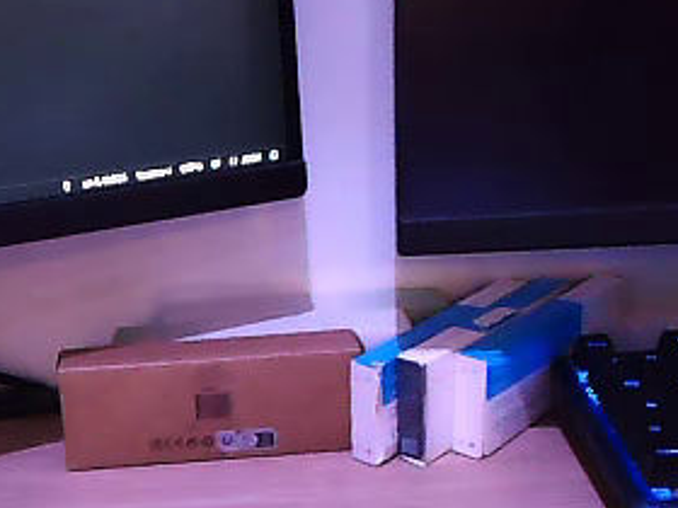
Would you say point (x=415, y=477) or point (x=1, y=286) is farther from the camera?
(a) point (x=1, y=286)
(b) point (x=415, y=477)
(a)
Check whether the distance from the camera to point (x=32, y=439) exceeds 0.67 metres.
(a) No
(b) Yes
(a)
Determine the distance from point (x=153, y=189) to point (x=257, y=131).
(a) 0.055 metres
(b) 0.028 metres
(a)
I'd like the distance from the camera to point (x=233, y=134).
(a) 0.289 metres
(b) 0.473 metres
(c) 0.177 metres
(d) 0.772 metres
(b)
